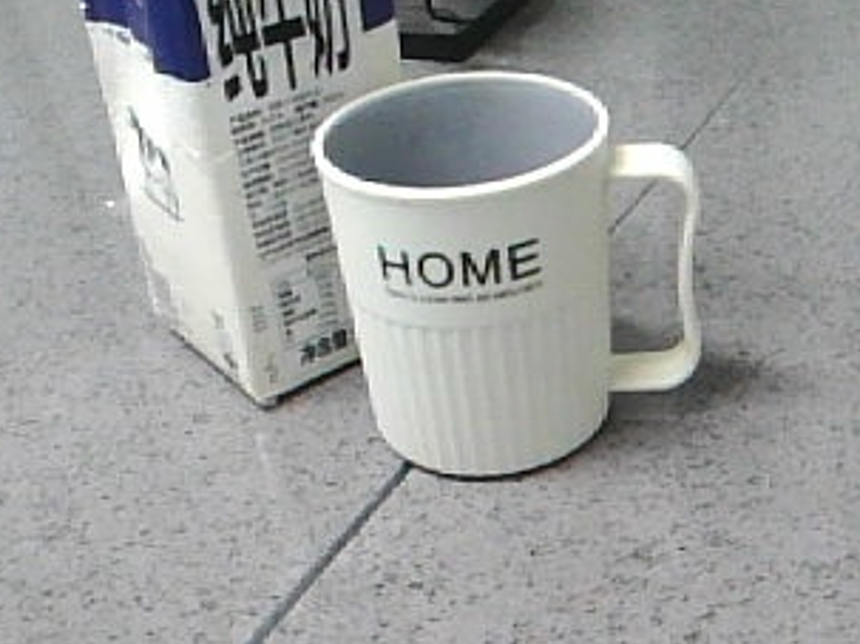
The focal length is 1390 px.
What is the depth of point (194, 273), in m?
0.447
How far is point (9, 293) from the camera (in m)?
0.539
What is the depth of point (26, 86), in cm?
70.3
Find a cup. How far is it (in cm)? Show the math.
Location: (475, 370)
Edges: (482, 74), (570, 449)
Apparent size = √((570 - 482)² + (449 - 74)²) = 385 px
Actual size ≈ 11.4 cm
Depth = focal length × actual size / apparent size = 1390 × 11.4 / 385 = 41.2 cm
